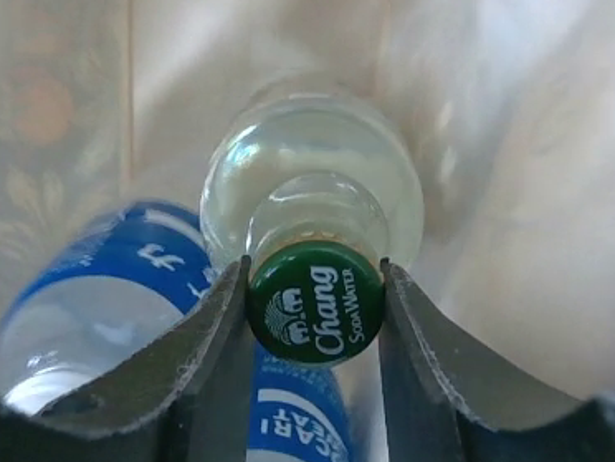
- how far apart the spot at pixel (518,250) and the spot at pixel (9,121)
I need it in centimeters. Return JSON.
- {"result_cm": 27.1}
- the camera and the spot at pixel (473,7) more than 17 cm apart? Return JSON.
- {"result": true}
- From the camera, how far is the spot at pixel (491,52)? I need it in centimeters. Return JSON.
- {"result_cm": 31.4}
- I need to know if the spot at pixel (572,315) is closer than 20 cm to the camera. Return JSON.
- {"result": false}
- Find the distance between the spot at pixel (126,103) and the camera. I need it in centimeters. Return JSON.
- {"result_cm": 31.7}
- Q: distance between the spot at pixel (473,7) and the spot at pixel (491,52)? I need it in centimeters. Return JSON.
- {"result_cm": 2.4}
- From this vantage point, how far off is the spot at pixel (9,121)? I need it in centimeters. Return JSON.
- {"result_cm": 32.0}
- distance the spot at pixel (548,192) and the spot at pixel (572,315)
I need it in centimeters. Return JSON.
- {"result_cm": 7.3}
